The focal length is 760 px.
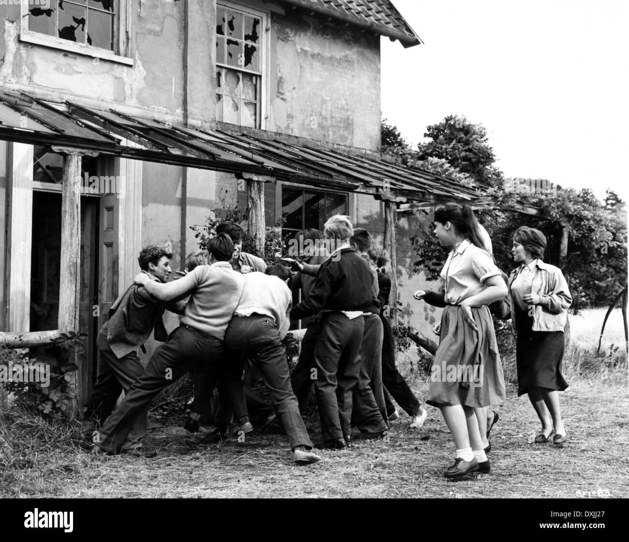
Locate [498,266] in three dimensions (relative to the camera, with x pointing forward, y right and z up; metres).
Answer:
(12.54, 3.03, 0.08)

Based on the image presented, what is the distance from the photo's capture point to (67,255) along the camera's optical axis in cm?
658

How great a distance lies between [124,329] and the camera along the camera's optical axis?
20.3 ft

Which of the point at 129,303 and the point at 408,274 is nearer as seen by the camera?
the point at 129,303

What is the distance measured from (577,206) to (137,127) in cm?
767

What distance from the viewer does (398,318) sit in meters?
9.79

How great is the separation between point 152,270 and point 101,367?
92cm

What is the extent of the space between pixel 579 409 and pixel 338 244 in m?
4.09

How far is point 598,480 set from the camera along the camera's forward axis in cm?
559

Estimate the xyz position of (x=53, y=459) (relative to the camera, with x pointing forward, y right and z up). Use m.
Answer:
(5.54, -1.90, -1.37)

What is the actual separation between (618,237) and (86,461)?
10072 mm

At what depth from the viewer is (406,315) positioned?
1162 centimetres

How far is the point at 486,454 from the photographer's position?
242 inches

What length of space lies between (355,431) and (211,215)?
3369mm

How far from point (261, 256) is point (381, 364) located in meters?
1.69

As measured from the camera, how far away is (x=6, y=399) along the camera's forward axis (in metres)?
6.21

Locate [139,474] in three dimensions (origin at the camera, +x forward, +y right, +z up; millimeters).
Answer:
(5504, -1265, -1471)

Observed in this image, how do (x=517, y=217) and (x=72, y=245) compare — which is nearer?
(x=72, y=245)

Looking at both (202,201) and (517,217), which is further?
(517,217)

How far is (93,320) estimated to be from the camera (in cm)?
866

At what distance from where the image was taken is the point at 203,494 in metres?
5.01
